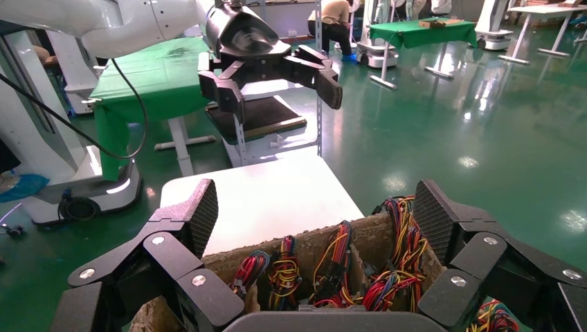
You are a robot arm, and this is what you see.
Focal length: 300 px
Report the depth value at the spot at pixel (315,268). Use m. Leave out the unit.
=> 0.46
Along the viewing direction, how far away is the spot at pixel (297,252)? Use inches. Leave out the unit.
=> 18
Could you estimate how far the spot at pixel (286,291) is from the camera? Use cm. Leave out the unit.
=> 44
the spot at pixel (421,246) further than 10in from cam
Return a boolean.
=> true
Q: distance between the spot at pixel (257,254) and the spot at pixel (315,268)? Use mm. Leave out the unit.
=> 92
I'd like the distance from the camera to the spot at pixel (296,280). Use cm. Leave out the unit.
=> 44
